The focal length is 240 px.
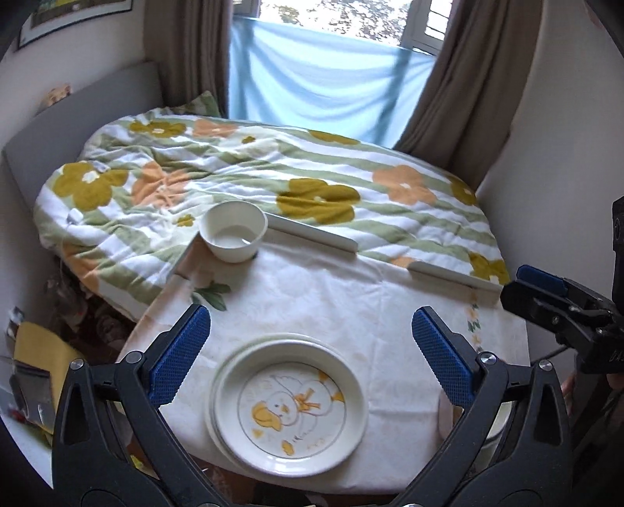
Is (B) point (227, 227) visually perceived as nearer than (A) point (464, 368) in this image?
No

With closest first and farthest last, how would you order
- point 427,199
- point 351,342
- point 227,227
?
1. point 351,342
2. point 227,227
3. point 427,199

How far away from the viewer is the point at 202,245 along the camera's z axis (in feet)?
1.322

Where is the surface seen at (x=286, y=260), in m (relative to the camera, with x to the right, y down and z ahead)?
(-0.047, 0.034, 0.433)

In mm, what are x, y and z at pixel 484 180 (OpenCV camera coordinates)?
(1107, -390, 1227)

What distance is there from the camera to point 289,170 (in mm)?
950

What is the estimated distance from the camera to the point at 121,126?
759 millimetres

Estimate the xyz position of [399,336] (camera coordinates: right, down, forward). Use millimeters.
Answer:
(146, 161, 367)

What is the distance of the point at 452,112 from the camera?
3.492 feet

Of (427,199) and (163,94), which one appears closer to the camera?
(427,199)

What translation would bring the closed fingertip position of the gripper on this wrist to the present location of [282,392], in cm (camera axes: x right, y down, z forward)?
(-3.9, 16.5, 14.0)

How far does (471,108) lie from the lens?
3.307ft

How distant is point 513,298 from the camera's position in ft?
0.537

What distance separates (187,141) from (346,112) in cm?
98.1

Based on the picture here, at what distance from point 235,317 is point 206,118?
126.0 cm

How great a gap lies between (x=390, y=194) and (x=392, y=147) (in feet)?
2.159

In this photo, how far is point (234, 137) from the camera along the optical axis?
1025 mm

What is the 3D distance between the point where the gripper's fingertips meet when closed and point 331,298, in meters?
0.277

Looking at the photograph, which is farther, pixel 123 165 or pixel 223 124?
pixel 223 124

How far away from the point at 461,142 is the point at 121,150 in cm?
183.6

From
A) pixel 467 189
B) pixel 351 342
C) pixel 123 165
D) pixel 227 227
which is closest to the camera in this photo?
pixel 351 342

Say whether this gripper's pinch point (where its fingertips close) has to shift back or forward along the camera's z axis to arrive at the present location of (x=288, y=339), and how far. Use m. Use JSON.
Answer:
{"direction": "forward", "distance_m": 0.178}

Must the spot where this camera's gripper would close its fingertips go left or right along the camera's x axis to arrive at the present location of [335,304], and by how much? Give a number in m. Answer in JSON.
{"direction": "right", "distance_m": 0.038}

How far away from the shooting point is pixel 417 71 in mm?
1093

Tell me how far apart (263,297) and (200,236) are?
0.517 ft

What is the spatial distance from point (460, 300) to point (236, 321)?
0.441 m

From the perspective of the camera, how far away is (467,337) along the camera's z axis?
0.377 metres
